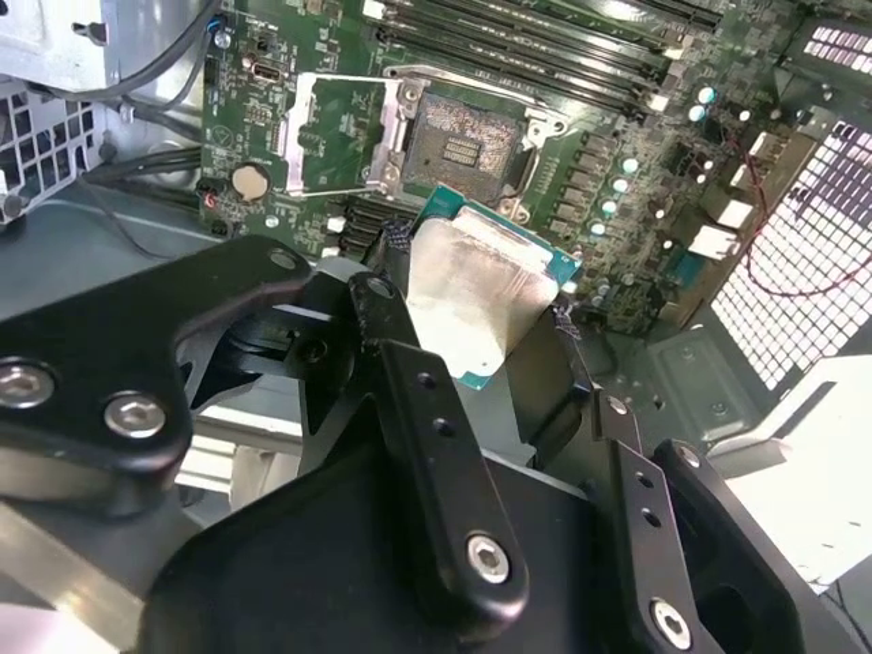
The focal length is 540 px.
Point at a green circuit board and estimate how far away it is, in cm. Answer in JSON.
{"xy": [668, 55], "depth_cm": 26.4}
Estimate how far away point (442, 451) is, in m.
0.07
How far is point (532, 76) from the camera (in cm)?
28.0
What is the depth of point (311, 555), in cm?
6.1
